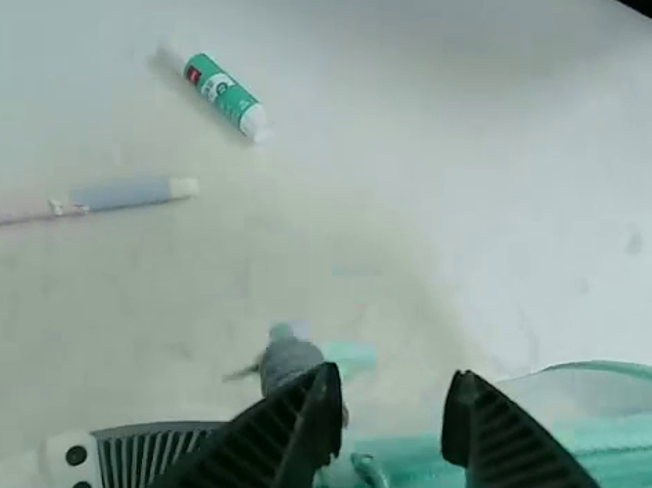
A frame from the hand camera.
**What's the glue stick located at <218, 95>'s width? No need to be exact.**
About 19mm

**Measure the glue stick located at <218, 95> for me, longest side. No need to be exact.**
About 83mm

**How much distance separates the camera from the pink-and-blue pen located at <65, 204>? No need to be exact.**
About 342mm

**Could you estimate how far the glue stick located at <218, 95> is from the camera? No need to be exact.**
About 358mm

